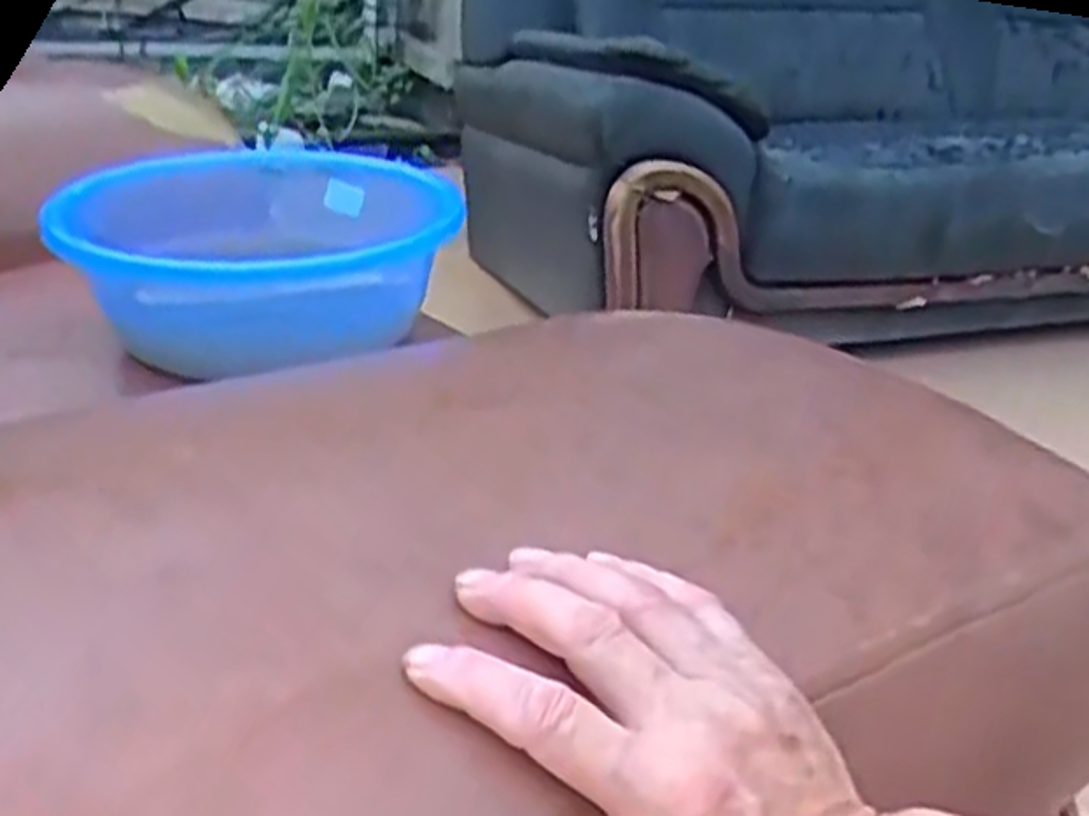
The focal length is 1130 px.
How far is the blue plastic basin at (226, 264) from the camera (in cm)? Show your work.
Opposite edges: (47, 248), (460, 189)
Real size ≈ 37.2 cm
Size in the image = √((460 - 47)² + (248 - 189)²) = 417 px
Distance = focal length × real size / size in the image = 1130 × 37.2 / 417 = 100.8 cm
